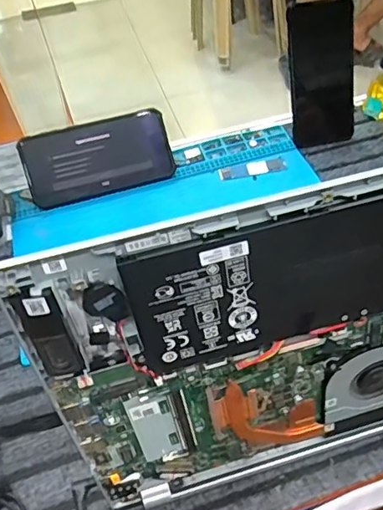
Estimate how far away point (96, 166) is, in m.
0.586
